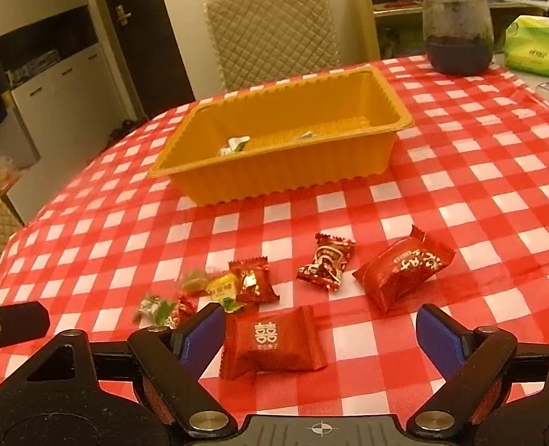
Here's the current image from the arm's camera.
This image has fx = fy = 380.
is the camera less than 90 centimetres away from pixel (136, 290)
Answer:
Yep.
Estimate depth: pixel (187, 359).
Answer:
About 0.098 metres.
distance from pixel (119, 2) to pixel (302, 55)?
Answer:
About 2.466 metres.
